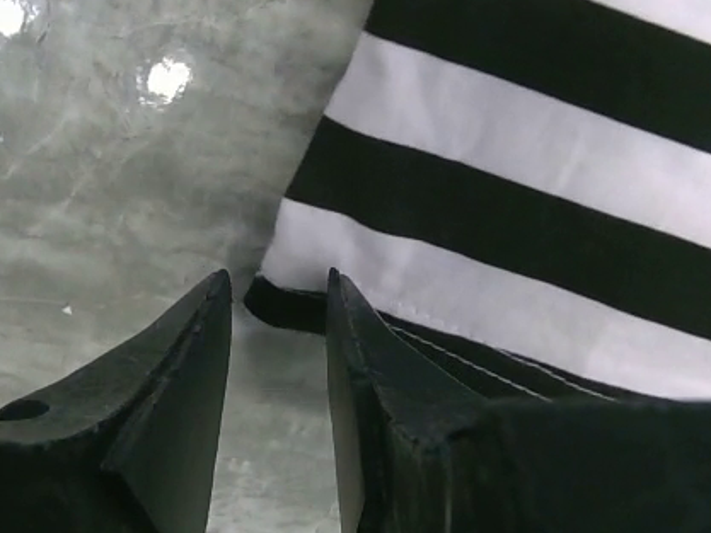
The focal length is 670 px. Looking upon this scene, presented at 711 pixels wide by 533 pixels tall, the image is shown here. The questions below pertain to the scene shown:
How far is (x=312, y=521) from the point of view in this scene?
0.19 meters

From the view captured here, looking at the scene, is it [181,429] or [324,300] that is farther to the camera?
[324,300]

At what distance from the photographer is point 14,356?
0.16 meters

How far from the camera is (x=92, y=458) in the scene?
2.24 inches

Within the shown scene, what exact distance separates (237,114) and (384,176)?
3.4 cm

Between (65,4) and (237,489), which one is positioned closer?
(65,4)

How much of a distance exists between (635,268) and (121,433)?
0.405 ft

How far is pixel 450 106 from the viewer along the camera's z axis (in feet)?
0.45

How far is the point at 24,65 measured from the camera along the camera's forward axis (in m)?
0.13

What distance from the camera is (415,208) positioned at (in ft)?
0.49

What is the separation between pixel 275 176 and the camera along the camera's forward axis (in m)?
0.14

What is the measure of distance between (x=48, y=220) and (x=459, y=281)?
0.312 ft

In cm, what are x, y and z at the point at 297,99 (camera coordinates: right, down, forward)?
(-1.2, -3.5, 13.7)

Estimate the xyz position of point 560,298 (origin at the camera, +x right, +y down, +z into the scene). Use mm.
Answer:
(46, 7, 158)

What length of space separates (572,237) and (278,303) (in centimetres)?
6.7

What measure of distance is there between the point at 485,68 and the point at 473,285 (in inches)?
1.93

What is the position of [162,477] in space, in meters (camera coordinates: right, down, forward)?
(-0.024, 0.026, 0.082)

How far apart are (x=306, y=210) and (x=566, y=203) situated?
57mm

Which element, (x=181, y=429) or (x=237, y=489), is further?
(x=237, y=489)

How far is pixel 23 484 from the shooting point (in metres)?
0.05

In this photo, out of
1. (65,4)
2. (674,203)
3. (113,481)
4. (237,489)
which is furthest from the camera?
(237,489)

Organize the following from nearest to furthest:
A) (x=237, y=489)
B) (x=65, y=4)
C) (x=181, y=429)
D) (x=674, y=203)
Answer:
(x=181, y=429) → (x=65, y=4) → (x=674, y=203) → (x=237, y=489)

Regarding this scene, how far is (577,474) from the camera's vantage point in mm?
33
